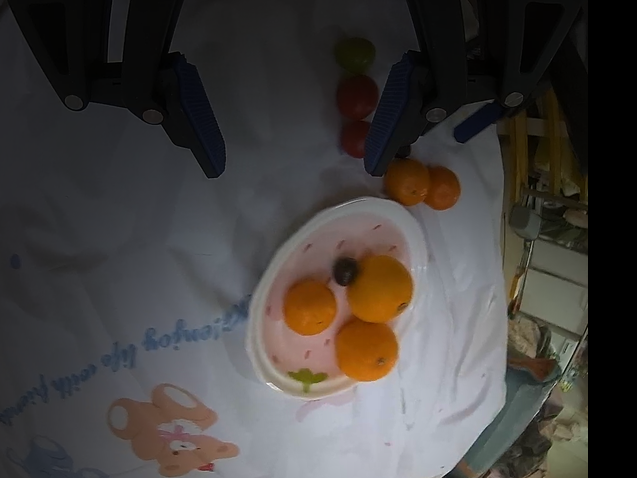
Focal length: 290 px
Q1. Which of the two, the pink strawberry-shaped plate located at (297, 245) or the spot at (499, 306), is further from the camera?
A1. The more distant is the spot at (499, 306).

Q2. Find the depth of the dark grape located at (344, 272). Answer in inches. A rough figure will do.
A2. It's roughly 9 inches from the lens.

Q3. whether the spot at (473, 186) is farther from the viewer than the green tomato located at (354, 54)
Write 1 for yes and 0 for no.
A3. 1

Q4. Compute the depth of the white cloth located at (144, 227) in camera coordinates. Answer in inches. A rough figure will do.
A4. Looks like 6 inches.

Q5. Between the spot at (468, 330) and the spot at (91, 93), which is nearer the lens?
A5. The spot at (91, 93) is nearer the lens.

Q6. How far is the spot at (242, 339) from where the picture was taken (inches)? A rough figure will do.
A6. Close to 8 inches.

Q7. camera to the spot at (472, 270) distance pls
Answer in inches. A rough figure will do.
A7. Estimated at 13 inches.

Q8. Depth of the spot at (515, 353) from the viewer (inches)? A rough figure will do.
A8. Its depth is about 16 inches.

